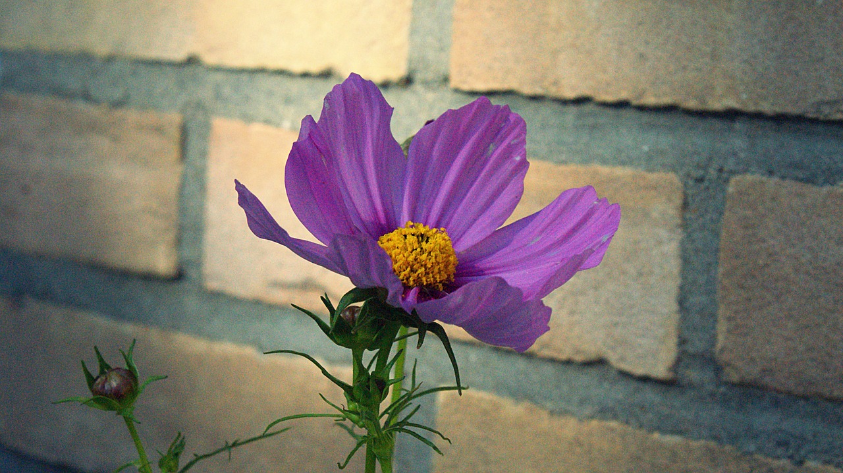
Operator: Hey, how wide's the yellow flower center?
Robot: 1.6 centimeters
Operator: Hey, how wide's the purple petal @ x=348, y=165?
Robot: 2.4 centimeters
Operator: real length of the cosmos flower @ x=434, y=216?
Robot: 7.6 centimeters
Operator: So how far is the tan brick @ x=623, y=277 from the purple petal @ x=348, y=165?
Robot: 9.8 centimeters
